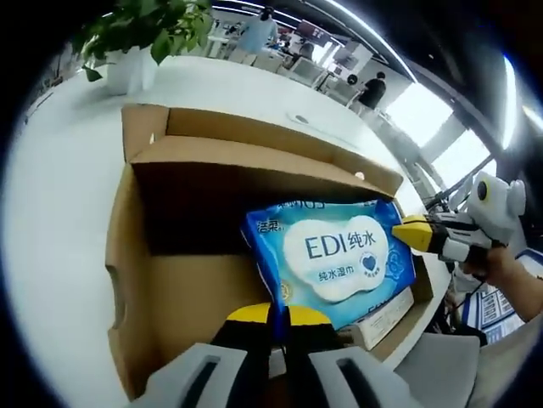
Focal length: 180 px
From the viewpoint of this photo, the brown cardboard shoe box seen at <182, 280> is 13.3 cm away.
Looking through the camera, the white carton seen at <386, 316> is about 13.2 cm away.
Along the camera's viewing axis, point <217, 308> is 13.4 cm out.
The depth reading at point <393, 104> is 334.5 cm.
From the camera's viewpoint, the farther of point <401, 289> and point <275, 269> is point <401, 289>.
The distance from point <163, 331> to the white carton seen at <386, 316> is 20.0 cm.
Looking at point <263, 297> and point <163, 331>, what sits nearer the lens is point <163, 331>.
